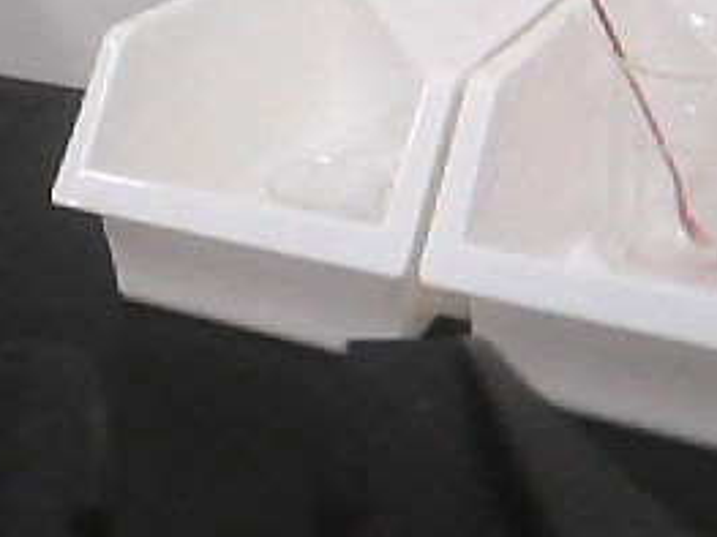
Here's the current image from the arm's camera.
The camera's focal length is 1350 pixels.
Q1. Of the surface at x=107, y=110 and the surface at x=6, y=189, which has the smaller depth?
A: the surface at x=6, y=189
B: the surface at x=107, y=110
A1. B: the surface at x=107, y=110

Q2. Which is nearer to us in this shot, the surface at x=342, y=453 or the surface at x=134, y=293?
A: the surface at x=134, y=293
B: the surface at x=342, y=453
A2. B: the surface at x=342, y=453

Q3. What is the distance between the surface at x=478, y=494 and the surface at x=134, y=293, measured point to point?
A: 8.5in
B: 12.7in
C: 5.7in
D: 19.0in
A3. D: 19.0in

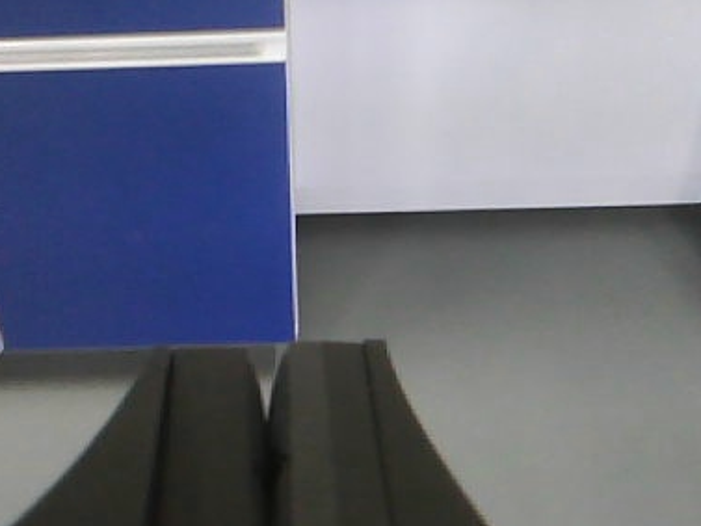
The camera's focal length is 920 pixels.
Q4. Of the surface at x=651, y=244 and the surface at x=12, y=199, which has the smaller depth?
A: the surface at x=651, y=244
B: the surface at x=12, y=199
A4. B: the surface at x=12, y=199

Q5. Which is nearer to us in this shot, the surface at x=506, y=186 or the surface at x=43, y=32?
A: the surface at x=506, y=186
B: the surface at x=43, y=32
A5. B: the surface at x=43, y=32

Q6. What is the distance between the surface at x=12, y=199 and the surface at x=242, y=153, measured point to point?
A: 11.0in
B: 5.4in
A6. A: 11.0in

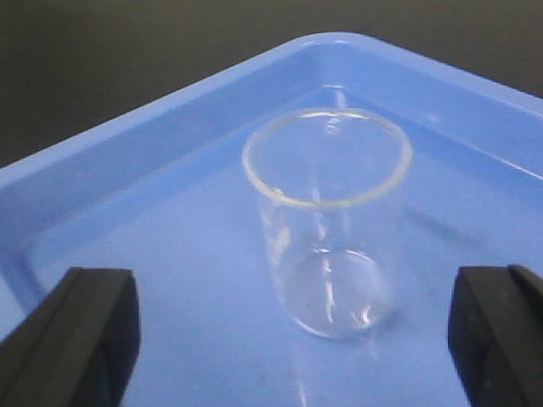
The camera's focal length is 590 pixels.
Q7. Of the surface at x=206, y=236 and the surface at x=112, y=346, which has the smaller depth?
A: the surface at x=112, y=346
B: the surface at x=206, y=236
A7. A: the surface at x=112, y=346

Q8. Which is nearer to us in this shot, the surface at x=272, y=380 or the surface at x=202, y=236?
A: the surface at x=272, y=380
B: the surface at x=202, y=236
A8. A: the surface at x=272, y=380

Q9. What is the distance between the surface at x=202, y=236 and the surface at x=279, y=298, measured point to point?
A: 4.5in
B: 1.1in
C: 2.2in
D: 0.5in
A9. C: 2.2in

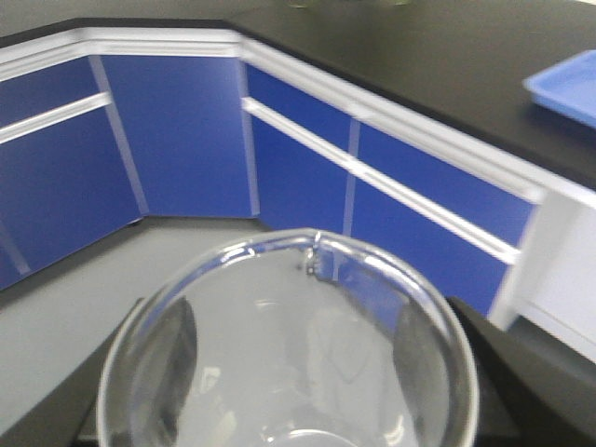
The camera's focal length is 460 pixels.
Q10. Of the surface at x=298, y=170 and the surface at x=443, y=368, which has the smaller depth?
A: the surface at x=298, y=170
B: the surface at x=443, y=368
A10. B: the surface at x=443, y=368

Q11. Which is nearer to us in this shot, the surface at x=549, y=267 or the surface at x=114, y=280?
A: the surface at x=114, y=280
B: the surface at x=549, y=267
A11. B: the surface at x=549, y=267

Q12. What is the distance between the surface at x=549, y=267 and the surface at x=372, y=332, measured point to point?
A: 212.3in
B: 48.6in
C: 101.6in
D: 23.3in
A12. B: 48.6in

